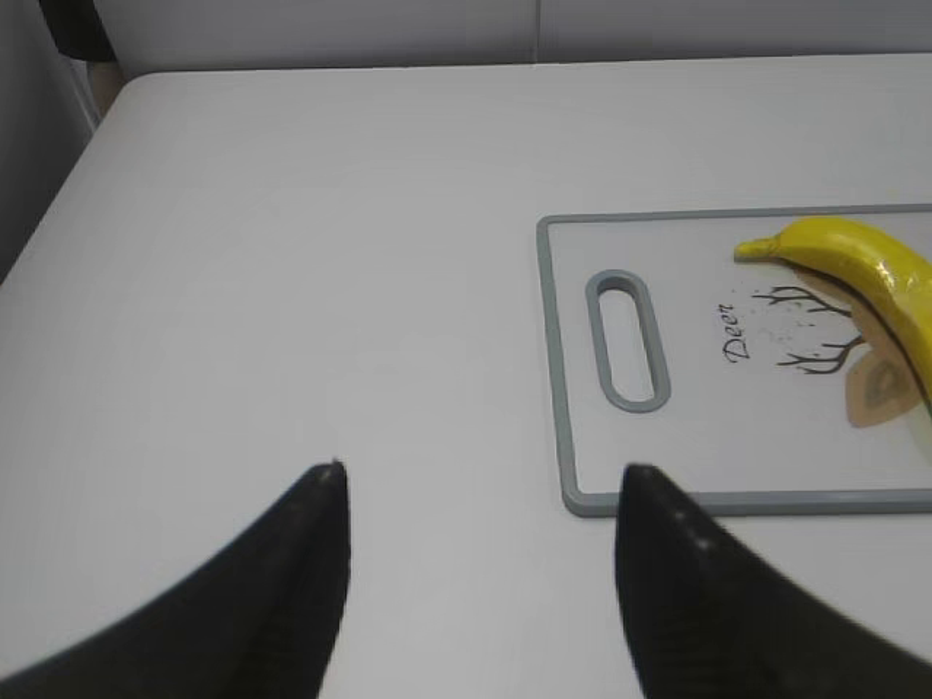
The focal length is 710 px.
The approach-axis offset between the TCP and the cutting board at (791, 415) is 10.2 inches.
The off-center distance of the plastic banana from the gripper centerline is 9.0 inches right.
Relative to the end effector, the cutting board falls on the right.
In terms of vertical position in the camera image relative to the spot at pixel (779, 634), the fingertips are further up.
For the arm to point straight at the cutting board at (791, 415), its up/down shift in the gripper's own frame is 4.5 inches down.
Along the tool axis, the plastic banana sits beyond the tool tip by 13.1 inches.
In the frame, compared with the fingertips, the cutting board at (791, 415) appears higher.
